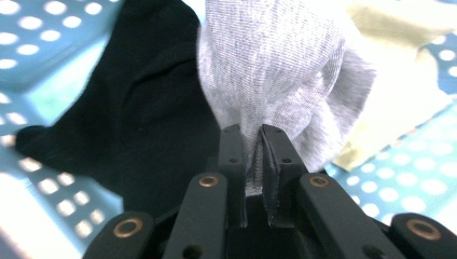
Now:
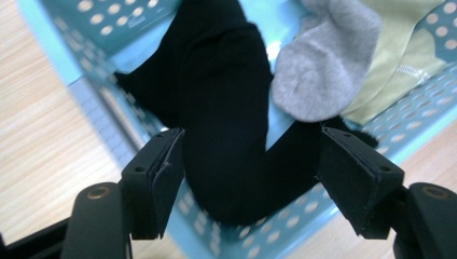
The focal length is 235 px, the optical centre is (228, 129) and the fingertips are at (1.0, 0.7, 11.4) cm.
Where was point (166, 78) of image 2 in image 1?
[98, 129]
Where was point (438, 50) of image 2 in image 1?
[441, 76]
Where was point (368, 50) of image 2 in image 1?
[360, 94]
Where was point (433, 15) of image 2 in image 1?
[440, 37]
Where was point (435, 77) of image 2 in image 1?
[438, 116]
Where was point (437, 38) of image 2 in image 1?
[441, 62]
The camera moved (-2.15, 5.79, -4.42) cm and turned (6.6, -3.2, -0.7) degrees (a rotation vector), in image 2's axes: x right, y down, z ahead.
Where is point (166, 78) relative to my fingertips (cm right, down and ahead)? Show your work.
In image 1: (98, 129)
Lens distortion: small
Corrected for the turn = (98, 129) rotated by (-6.6, 3.2, 0.7) degrees = (114, 154)
Disparity in y = 154 - 78 = 76 px
Pixels from centre = 154 - 129 = 25 px
Depth = (focal length × move down - pixels from centre × move ahead) / disparity = (235 × 5.79 - 25 × (-4.42)) / 76 = (1360.65 - (-110.5)) / 76 = 1471.15 / 76 = 19.4 cm
Right of the camera = (x - centre x) × depth / focal length = (166 - 228) × 19.4 / 235 = -5.1 cm
Down from the camera = (y - centre y) × depth / focal length = (78 - 129) × 19.4 / 235 = -4.2 cm
Offset = (right, down, depth) - fingertips = (-5.1, -4.2, 19.4) - (1.0, 0.7, 11.4) = (-6.1, -4.9, 8.0) cm
Between the fingers? no
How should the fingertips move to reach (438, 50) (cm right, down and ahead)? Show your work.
In image 1: (441, 76)
Lens distortion: small
Corrected for the turn = (441, 76) rotated by (-6.6, 3.2, 0.7) degrees = (462, 105)
Disparity in y = 105 - 50 = 55 px
Pixels from centre = 105 - 129 = -24 px
Depth = (focal length × move down - pixels from centre × move ahead) / disparity = (235 × 5.79 - (-24) × (-4.42)) / 55 = (1360.65 - 106.08) / 55 = 1254.57 / 55 = 22.8 cm
Right of the camera ≈ 20.6 cm
Down from the camera ≈ -7.8 cm
Offset = (right, down, depth) - fingertips = (20.6, -7.8, 22.8) - (1.0, 0.7, 11.4) = (19.6, -8.5, 11.4) cm
Between the fingers? no
